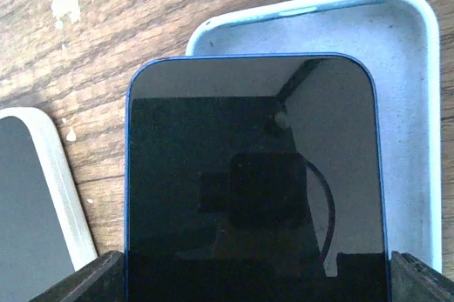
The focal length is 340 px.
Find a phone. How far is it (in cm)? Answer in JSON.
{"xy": [256, 251], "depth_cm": 9.0}
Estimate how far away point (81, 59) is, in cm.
14.3
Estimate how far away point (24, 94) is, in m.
0.158
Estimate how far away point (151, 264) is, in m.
0.091
